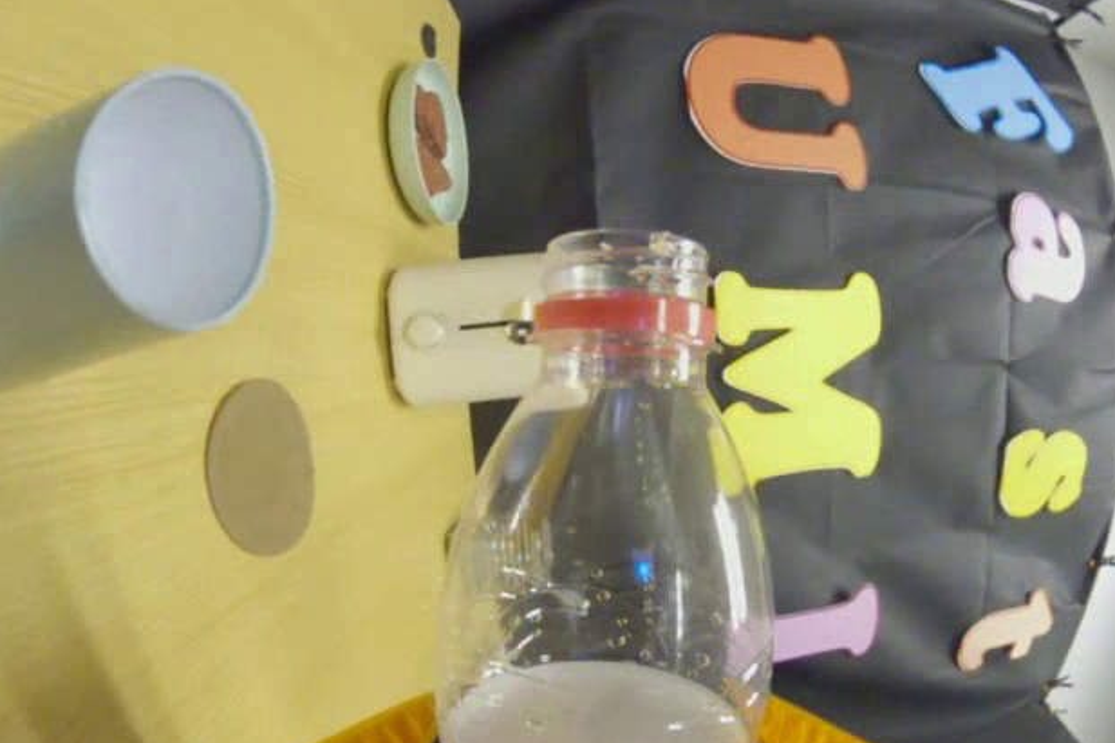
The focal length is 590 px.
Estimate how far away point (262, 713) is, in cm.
25.5
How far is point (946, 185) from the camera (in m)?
0.785
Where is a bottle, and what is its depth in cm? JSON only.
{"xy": [602, 613], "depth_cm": 8.7}
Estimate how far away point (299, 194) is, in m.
0.326
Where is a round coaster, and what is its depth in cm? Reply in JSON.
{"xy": [261, 467], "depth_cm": 29.5}
